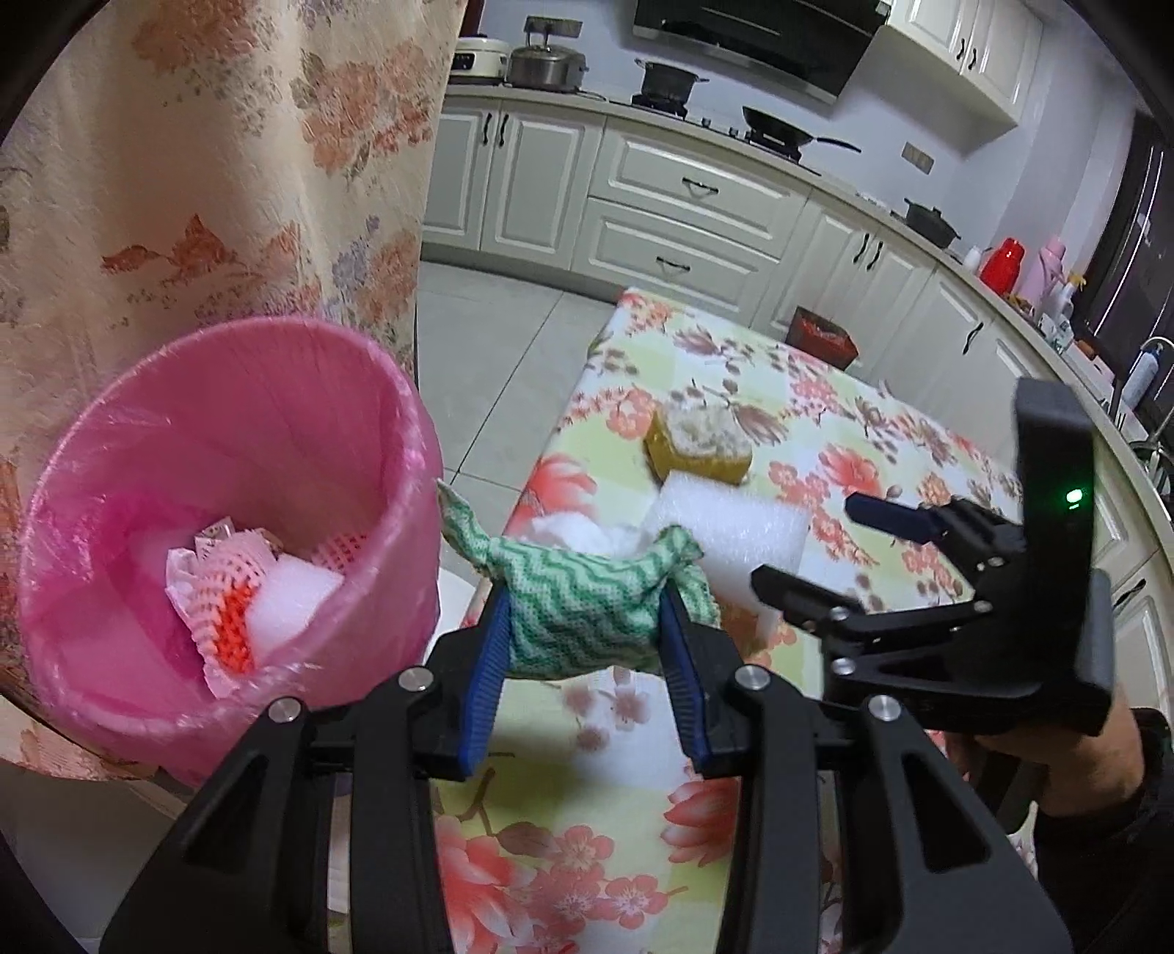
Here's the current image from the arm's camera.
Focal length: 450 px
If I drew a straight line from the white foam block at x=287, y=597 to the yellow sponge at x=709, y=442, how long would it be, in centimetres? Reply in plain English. 26.2cm
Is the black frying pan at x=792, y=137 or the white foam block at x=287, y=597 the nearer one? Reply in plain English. The white foam block is closer.
